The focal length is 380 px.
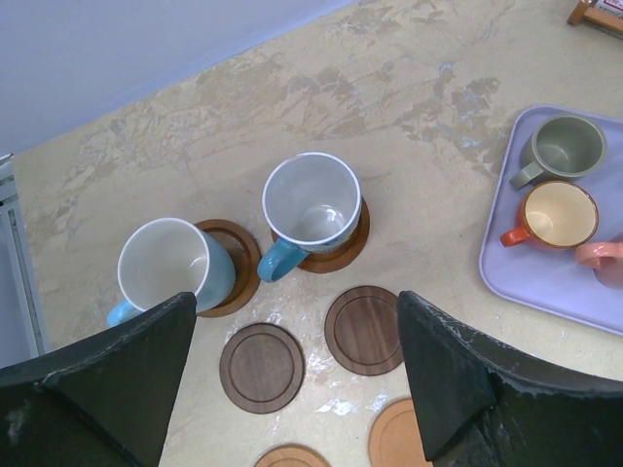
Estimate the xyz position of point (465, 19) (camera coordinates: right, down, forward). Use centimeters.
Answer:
(18.5, -26.8, 46.4)

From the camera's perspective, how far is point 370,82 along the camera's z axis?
46.0 centimetres

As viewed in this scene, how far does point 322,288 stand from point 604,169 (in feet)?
1.068

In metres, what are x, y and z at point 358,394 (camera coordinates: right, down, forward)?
(0.043, 0.159, 0.379)

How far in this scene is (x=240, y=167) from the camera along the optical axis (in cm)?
45.4

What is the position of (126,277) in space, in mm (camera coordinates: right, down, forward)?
(-164, 35, 323)

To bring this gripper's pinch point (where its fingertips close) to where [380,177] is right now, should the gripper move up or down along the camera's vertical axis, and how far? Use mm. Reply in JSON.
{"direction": "up", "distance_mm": 92}

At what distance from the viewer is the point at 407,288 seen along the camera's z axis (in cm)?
39.8

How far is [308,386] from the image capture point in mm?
387

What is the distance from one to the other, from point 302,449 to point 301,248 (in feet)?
0.661

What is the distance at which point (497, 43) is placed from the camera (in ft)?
1.481

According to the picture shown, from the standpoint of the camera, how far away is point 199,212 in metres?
0.447

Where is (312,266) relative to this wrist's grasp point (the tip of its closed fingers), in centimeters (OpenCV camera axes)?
(0.5, 0.6, 25.8)

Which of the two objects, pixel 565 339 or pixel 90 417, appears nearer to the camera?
pixel 90 417

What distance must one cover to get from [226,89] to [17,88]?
0.234 meters

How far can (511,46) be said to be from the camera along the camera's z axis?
0.448 metres

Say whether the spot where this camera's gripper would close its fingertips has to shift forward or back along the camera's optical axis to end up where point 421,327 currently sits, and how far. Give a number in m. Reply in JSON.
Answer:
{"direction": "back", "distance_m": 0.032}

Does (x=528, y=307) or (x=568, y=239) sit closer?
(x=568, y=239)

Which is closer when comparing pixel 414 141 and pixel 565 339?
pixel 565 339

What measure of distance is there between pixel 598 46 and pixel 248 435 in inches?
22.90

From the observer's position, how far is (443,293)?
392 mm

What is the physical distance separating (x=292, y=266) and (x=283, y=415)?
0.515 ft

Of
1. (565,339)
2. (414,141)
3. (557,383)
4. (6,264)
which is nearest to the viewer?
(557,383)

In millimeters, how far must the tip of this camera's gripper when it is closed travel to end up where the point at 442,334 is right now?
64

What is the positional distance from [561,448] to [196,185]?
0.449 metres

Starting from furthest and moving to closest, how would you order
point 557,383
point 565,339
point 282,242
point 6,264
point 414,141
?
point 6,264 > point 414,141 > point 565,339 > point 282,242 > point 557,383

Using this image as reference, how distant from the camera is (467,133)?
429 millimetres
